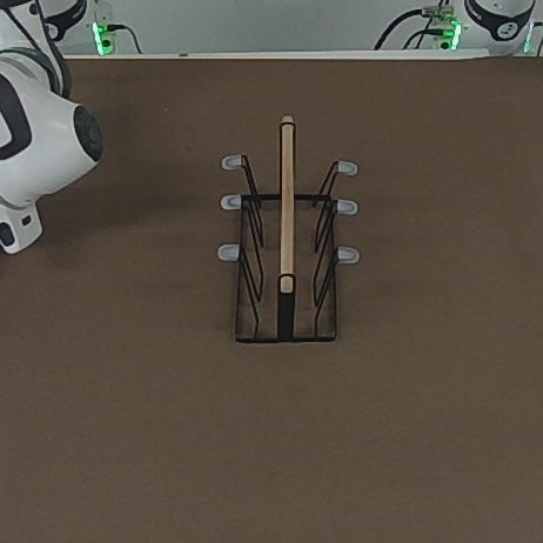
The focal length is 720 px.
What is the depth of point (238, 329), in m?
0.946
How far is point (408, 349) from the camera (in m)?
0.941
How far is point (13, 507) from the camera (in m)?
0.819
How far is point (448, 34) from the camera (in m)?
1.417
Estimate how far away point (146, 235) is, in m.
1.032
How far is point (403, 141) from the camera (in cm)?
114.0
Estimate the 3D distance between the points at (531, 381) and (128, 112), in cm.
72.3
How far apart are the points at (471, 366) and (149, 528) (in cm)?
43.8
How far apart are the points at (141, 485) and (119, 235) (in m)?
0.348
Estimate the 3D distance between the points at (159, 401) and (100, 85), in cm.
55.8
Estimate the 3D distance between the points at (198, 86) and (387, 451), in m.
0.655
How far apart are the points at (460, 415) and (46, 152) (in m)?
0.594
